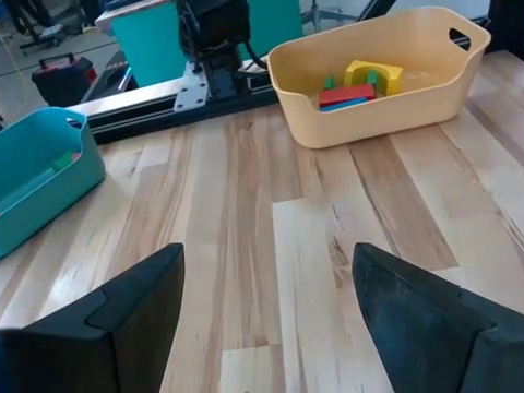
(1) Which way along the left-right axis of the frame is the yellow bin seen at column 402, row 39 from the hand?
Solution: Right.
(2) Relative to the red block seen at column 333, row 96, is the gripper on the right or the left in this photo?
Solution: Left.
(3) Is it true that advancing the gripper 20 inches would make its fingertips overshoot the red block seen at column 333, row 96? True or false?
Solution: True.
